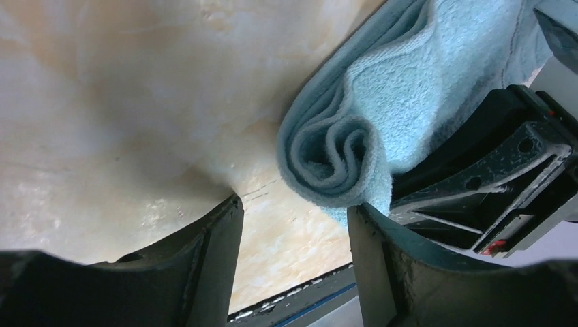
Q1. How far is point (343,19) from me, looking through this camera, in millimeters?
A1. 119 millimeters

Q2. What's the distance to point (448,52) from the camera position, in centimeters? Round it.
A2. 15 centimeters

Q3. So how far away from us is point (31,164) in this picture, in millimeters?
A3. 86 millimeters

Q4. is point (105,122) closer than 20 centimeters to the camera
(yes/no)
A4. Yes

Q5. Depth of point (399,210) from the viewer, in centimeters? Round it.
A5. 19 centimeters

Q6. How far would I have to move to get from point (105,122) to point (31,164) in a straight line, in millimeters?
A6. 24 millimeters

